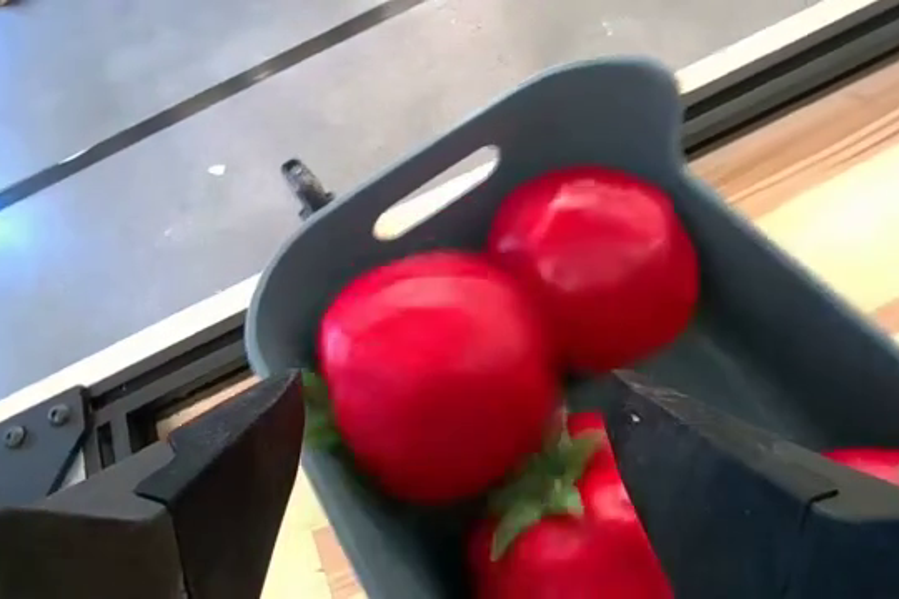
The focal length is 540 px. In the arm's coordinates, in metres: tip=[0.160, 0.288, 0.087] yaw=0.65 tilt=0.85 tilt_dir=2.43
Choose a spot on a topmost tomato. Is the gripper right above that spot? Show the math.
Topmost tomato: pixel (433, 375)
Going straight down, the gripper lands at: (480, 434)
Offset right in the picture: about -0.010 m
Offset up in the picture: about 0.013 m
Picture right, in the arm's axes = (cos(yaw), sin(yaw)) = (cos(0.65), sin(0.65)) = (0.796, 0.605)
Picture up, in the arm's axes = (-sin(yaw), cos(yaw)) = (-0.605, 0.796)
Move = offset right * picture right + offset up * picture up = -0.010 * (0.796, 0.605) + 0.013 * (-0.605, 0.796) = (-0.016, 0.004) m
New position = tip + move = (0.160, 0.288) + (-0.016, 0.004) = (0.144, 0.292) m
Length of the move = sqrt((-0.016)^2 + 0.004^2) = 0.016 m
Lined up (within 0.02 m)? 0.016 < 0.02, so yes
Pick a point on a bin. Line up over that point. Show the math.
Bin: pixel (425, 150)
Going straight down, the gripper lands at: (480, 434)
Offset right in the picture: about -0.009 m
Offset up in the picture: about 0.079 m
Picture right, in the arm's axes = (cos(yaw), sin(yaw)) = (cos(0.65), sin(0.65)) = (0.796, 0.605)
Picture up, in the arm's axes = (-sin(yaw), cos(yaw)) = (-0.605, 0.796)
Move = offset right * picture right + offset up * picture up = -0.009 * (0.796, 0.605) + 0.079 * (-0.605, 0.796) = (-0.055, 0.057) m
New position = tip + move = (0.160, 0.288) + (-0.055, 0.057) = (0.105, 0.345) m
Length of the move = sqrt((-0.055)^2 + 0.057^2) = 0.079 m
Lined up already (within 0.02 m)? 0.079 >= 0.02, so no
